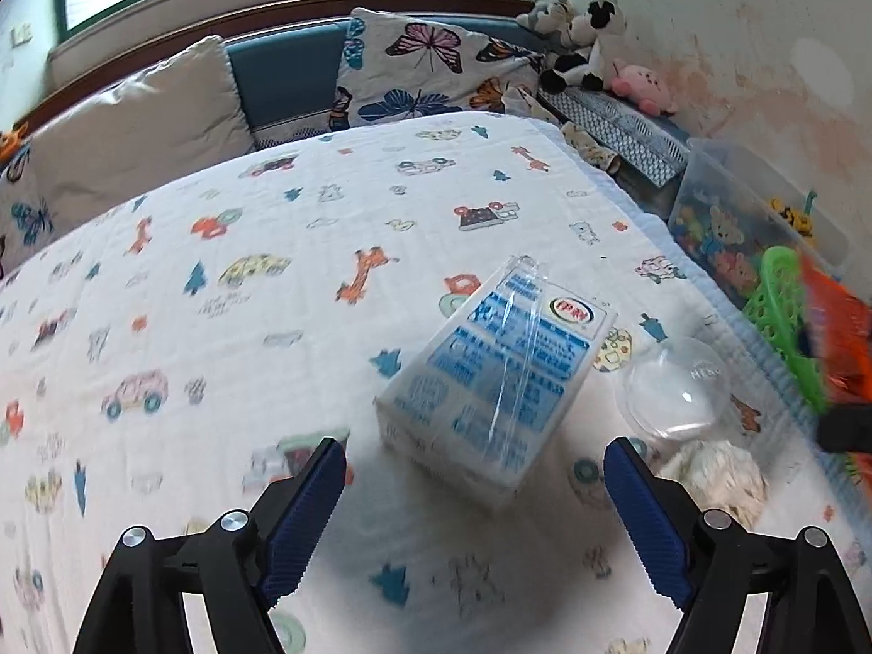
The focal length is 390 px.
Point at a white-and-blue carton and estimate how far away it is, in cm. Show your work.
Pixel: (499, 378)
Opposite edges: (435, 337), (564, 416)
Apparent size = √((564 - 435)² + (416 - 337)²) = 151 px
Real size ≈ 6.1 cm
Distance from the camera = focal length · real size / apparent size = 390 · 6.1 / 151 = 15.8 cm
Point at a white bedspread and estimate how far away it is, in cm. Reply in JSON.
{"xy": [222, 315], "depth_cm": 20.2}
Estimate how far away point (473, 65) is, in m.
0.875
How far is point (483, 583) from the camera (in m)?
0.139
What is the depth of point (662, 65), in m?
0.866
